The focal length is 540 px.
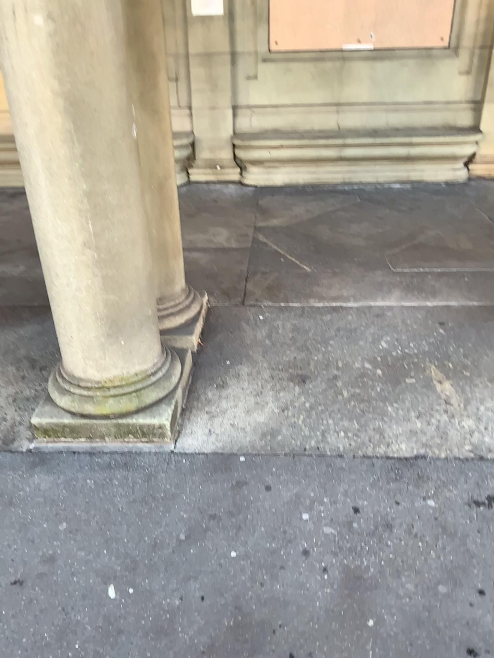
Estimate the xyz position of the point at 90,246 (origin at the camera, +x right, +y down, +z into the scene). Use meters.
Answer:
(-0.55, -0.27, 1.93)

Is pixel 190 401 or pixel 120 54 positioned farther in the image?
pixel 190 401

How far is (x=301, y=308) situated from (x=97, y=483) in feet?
5.36

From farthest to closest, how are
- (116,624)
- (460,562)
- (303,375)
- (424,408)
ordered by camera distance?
1. (303,375)
2. (424,408)
3. (460,562)
4. (116,624)

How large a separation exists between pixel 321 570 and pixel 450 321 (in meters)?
1.85

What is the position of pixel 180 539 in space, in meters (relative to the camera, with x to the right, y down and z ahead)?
(-0.22, 0.73, 1.83)

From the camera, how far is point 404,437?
7.31ft

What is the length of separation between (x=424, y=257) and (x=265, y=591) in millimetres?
2905

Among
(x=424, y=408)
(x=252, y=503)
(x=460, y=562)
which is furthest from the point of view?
(x=424, y=408)

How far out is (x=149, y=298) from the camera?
219cm

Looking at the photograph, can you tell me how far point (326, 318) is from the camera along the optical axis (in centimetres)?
312

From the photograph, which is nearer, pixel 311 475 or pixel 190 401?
pixel 311 475

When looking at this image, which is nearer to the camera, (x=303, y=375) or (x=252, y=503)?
(x=252, y=503)

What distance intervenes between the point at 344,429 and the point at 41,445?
1270mm

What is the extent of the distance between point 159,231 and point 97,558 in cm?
132

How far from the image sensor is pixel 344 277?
3.62 m

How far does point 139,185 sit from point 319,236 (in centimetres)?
259

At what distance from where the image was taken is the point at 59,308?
2090 mm

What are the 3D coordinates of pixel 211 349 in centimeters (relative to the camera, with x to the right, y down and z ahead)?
(-18, 15, 285)

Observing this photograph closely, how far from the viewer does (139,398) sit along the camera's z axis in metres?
2.23

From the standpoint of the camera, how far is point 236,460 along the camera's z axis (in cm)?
214

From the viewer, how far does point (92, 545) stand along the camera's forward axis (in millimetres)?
1824

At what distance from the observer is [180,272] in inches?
112
